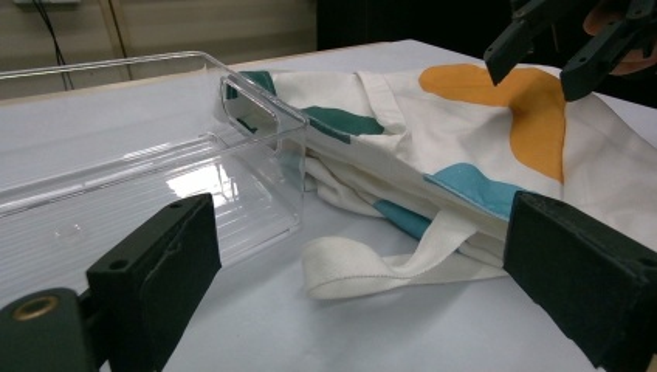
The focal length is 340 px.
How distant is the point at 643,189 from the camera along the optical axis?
21.9cm

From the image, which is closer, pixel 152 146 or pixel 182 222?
pixel 182 222

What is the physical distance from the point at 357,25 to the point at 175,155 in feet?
3.617

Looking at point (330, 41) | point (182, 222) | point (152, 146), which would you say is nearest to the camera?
point (182, 222)

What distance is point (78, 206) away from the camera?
0.134 meters

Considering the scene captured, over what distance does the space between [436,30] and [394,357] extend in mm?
1024

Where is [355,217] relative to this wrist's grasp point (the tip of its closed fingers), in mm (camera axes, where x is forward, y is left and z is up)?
(131, -10, -15)

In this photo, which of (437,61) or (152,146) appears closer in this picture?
(152,146)

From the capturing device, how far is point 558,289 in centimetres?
7.6

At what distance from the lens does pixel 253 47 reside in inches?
65.30

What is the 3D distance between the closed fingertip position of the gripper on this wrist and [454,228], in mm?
94

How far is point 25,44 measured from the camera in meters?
1.098

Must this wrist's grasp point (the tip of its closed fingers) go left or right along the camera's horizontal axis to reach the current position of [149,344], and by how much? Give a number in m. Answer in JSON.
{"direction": "left", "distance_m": 0.044}

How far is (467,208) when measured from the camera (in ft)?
0.605

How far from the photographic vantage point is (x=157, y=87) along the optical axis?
28.5 cm

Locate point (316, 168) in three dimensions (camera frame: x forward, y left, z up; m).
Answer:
(0.252, 0.009, 0.014)

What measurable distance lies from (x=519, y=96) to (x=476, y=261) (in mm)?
152

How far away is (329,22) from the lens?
4.439ft

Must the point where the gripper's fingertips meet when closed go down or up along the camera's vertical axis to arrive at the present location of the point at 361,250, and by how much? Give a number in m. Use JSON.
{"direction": "down", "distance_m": 0.025}

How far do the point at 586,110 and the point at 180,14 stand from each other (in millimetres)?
1524

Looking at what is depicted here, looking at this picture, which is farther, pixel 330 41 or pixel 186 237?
pixel 330 41

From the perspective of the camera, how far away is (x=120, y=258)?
62 mm

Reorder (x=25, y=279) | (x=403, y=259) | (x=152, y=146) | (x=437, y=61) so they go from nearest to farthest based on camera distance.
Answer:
(x=25, y=279)
(x=403, y=259)
(x=152, y=146)
(x=437, y=61)

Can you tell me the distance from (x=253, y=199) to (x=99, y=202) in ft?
0.256

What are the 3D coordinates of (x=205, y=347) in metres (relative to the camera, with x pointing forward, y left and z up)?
(0.160, 0.059, -0.077)

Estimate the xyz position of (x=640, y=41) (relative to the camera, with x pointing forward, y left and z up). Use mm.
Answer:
(184, -171, 80)

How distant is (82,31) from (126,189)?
1424 mm
